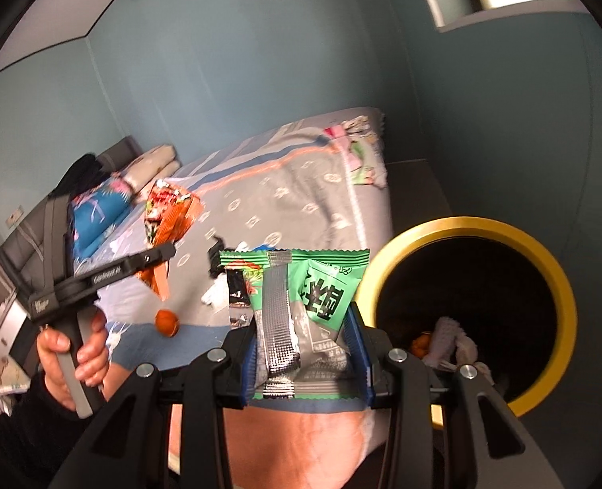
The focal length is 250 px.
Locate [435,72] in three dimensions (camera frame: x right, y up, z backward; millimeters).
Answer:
(570, 741, -731)

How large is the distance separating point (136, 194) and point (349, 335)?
2.07 meters

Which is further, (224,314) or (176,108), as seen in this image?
(176,108)

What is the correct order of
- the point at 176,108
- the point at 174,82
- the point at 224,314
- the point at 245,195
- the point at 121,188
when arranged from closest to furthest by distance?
the point at 224,314, the point at 245,195, the point at 121,188, the point at 174,82, the point at 176,108

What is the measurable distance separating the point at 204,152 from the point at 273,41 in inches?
45.66

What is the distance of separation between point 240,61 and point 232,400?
1971mm

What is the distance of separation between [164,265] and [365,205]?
1.443ft

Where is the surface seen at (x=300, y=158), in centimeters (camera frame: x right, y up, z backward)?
(-0.2, 28.4, -77.4)

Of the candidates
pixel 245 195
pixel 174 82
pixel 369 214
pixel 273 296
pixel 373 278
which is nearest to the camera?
pixel 273 296

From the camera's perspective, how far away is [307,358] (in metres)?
0.09

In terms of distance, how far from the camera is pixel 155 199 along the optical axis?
23.4 cm

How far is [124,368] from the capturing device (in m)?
0.37

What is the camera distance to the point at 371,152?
74.8 centimetres

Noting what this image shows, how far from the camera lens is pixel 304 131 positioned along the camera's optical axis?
92.1 centimetres

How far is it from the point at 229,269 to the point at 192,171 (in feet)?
5.95

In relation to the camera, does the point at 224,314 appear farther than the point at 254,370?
Yes

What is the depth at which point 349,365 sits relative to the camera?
91mm

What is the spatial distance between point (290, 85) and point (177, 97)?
1030mm

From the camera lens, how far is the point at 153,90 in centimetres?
161.3

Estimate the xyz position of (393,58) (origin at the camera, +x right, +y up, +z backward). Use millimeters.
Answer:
(591, 1213, -1159)

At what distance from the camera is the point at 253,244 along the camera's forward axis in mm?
564

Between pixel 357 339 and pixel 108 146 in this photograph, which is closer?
pixel 357 339

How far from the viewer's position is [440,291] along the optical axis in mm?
333
